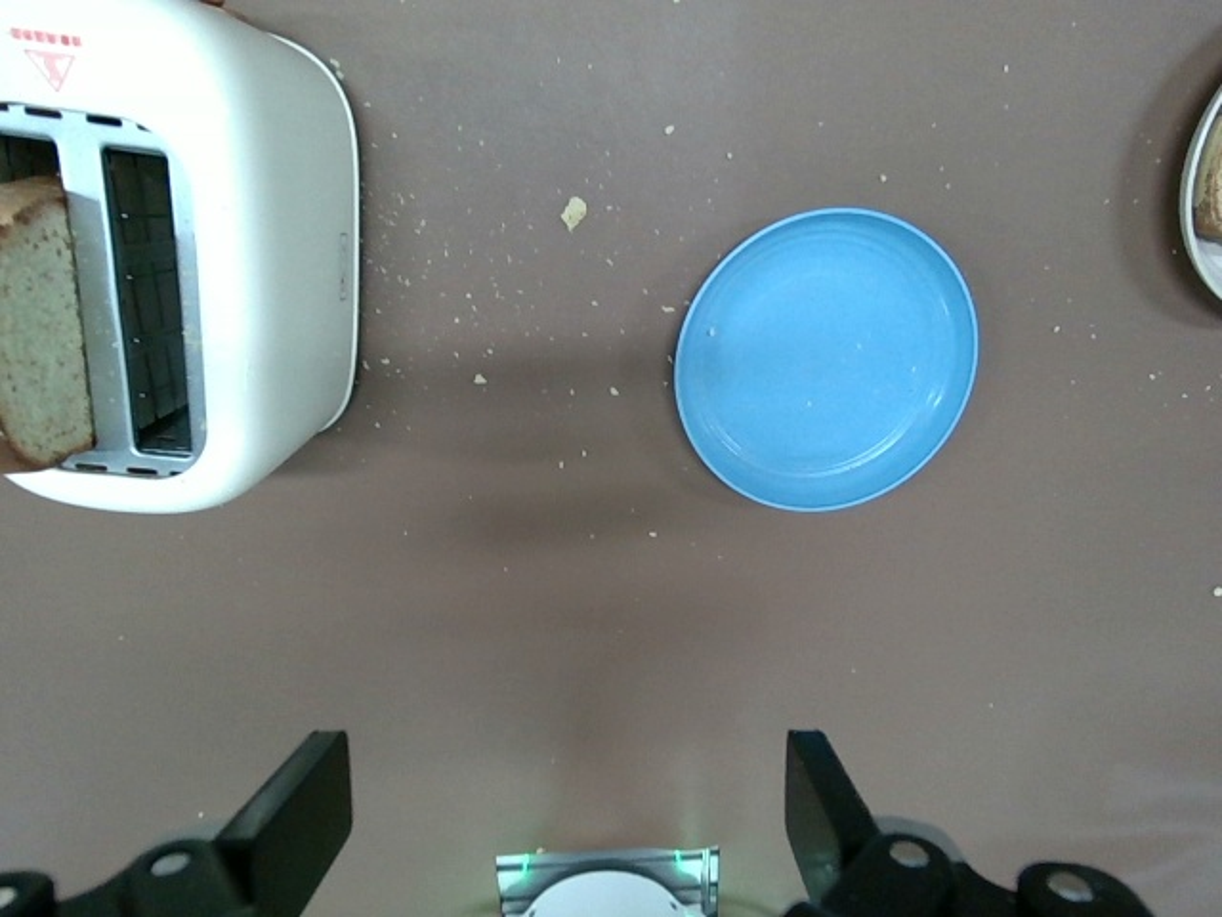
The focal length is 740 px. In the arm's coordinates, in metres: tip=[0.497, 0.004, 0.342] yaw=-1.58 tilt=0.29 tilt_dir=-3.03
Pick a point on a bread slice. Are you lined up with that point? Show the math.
Bread slice: at (44, 377)
Spot straight below the gripper: (581, 366)
Offset right in the image: about -0.211 m
Offset up in the image: about 0.049 m
Image right, in the arm's axes = (cos(yaw), sin(yaw)) = (cos(-1.58), sin(-1.58)) = (-0.009, -1.000)
Image up, in the arm's axes = (-sin(yaw), cos(yaw)) = (1.000, -0.009)
Move = offset right * image right + offset up * image up = -0.211 * (-0.009, -1.000) + 0.049 * (1.000, -0.009) = (0.051, 0.211) m
New position = tip + move = (0.497, 0.004) + (0.051, 0.211) = (0.548, 0.215) m
Distance to move = sqrt(0.051^2 + 0.211^2) = 0.217 m
Lined up (within 0.02 m)? 0.217 >= 0.02, so no
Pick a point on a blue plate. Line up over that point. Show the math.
Blue plate: at (825, 363)
Spot straight below the gripper: (581, 366)
Offset right in the image: about 0.163 m
Offset up in the image: about -0.002 m
Image right, in the arm's axes = (cos(yaw), sin(yaw)) = (cos(-1.58), sin(-1.58)) = (-0.009, -1.000)
Image up, in the arm's axes = (-sin(yaw), cos(yaw)) = (1.000, -0.009)
Move = offset right * image right + offset up * image up = 0.163 * (-0.009, -1.000) + (-0.002) * (1.000, -0.009) = (-0.003, -0.163) m
New position = tip + move = (0.497, 0.004) + (-0.003, -0.163) = (0.494, -0.159) m
Distance to move = sqrt((-0.003)^2 + (-0.163)^2) = 0.163 m
Lined up to begin with (within 0.02 m)? 0.163 >= 0.02, so no
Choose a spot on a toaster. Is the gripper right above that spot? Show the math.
Toaster: at (197, 134)
Spot straight below the gripper: (581, 366)
Offset right in the image: about -0.144 m
Offset up in the image: about 0.137 m
Image right, in the arm's axes = (cos(yaw), sin(yaw)) = (cos(-1.58), sin(-1.58)) = (-0.009, -1.000)
Image up, in the arm's axes = (-sin(yaw), cos(yaw)) = (1.000, -0.009)
Move = offset right * image right + offset up * image up = -0.144 * (-0.009, -1.000) + 0.137 * (1.000, -0.009) = (0.138, 0.143) m
New position = tip + move = (0.497, 0.004) + (0.138, 0.143) = (0.635, 0.147) m
Distance to move = sqrt(0.138^2 + 0.143^2) = 0.199 m
Lined up (within 0.02 m)? 0.199 >= 0.02, so no
